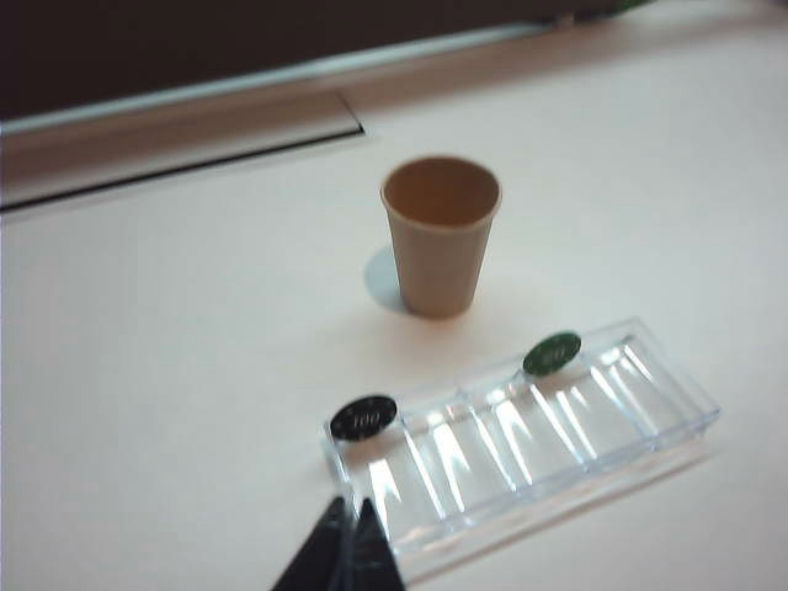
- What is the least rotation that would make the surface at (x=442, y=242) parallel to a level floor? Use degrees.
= 80
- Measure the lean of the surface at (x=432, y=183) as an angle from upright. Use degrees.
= 21
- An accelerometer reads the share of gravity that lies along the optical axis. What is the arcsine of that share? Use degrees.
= 47
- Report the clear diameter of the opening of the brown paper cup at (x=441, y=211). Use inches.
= 2.6
